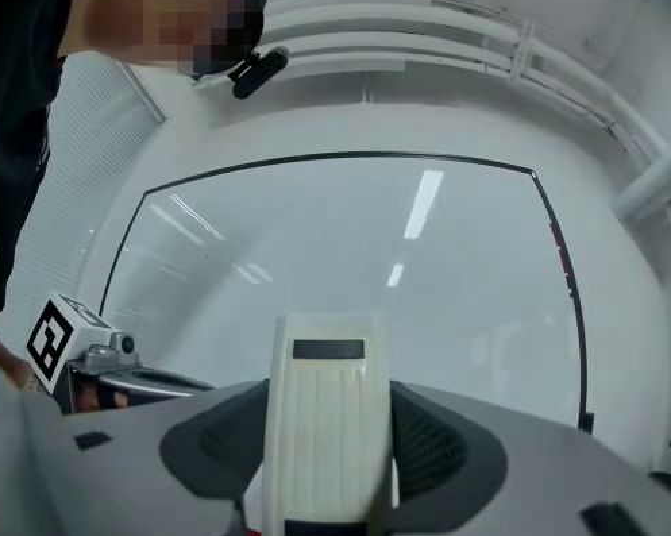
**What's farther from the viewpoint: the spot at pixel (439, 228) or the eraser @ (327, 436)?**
spot at pixel (439, 228)

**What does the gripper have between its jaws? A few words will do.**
A cream-coloured, ridged block

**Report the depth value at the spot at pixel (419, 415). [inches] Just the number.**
2.4

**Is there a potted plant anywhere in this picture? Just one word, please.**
No

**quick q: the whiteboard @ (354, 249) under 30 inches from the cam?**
Yes.

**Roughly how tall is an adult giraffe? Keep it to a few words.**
About 4.5 to 5.5 metres

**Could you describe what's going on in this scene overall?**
A wide-angle view looks toward a large, dark-framed whiteboard on a white wall, with ceiling lights reflected in its surface. A pale, ridged object is in the foreground between the gripper's jaws, and white pipes run along the top. On the left is a person in dark clothing, near a device with a black-and-white patterned cube on it.

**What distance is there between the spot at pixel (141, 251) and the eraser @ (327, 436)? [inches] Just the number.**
27.7

